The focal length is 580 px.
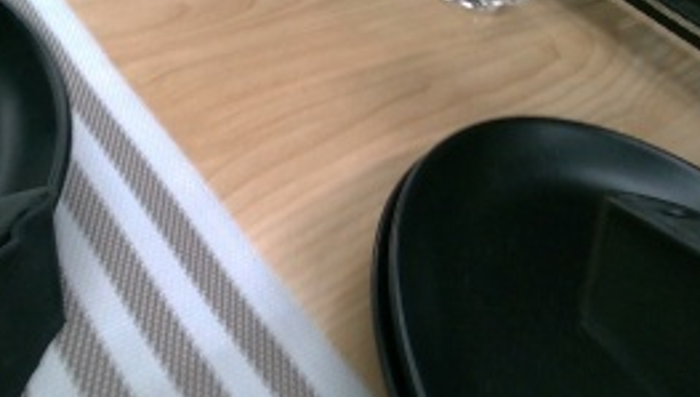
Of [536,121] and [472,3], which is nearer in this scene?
[536,121]

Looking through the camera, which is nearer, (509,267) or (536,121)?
(509,267)

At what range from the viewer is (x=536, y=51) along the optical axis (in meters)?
0.379

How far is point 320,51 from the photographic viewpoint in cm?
29.3

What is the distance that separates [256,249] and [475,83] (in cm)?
18.1

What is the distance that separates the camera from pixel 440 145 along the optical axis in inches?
8.18

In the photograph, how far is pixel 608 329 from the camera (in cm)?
9.7

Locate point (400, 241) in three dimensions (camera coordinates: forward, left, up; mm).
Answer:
(173, -14, -12)

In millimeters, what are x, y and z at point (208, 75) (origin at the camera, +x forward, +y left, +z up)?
(249, 63, 54)

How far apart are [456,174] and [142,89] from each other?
0.129 metres

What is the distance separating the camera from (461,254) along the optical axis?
201mm

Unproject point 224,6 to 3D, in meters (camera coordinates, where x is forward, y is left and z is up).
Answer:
(0.289, 0.064, 0.099)

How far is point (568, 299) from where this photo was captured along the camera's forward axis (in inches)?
8.52

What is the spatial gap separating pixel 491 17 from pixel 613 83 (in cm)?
8.7

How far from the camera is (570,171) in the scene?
252 mm

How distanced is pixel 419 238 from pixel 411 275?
0.055ft

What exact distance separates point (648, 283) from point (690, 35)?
0.378 metres

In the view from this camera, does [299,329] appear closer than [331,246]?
Yes

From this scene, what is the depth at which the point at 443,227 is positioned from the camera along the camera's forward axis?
0.198m

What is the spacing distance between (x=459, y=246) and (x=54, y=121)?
0.449 ft

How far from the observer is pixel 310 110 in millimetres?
259

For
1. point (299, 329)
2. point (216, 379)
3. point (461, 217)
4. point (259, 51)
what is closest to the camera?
point (216, 379)

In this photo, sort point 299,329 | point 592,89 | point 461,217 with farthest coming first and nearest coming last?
point 592,89
point 461,217
point 299,329
